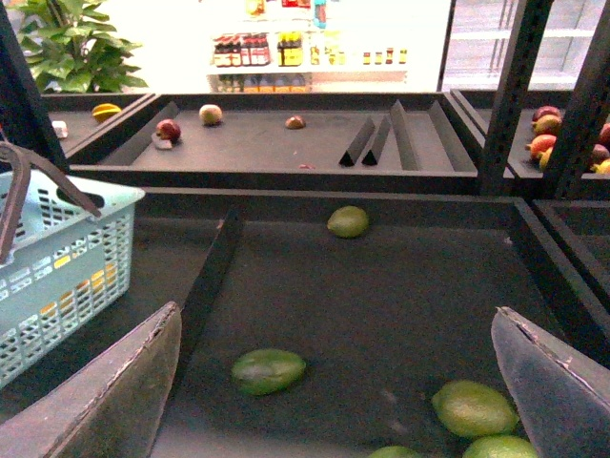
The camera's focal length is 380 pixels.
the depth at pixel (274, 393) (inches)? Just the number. 20
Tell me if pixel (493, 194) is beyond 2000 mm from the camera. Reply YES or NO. NO
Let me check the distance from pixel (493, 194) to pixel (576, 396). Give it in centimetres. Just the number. 86
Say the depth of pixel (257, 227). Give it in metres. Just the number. 0.88
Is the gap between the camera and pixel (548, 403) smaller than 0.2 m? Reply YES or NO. YES
